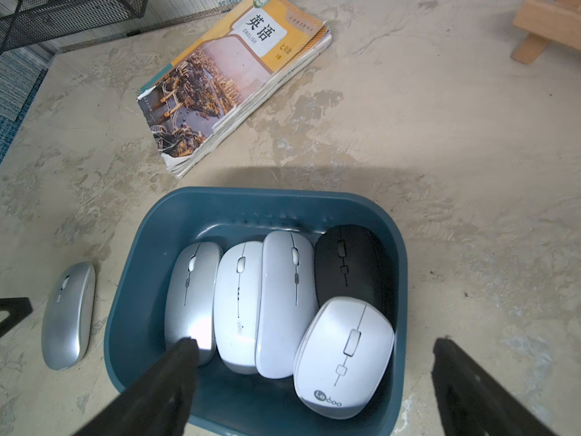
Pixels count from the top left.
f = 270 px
From end to end, how long is the white Lecoo mouse? -> approx. 8.7 centimetres
How wide do my fingers need to spread to hold the white Lecoo mouse? -> approx. 5.8 centimetres
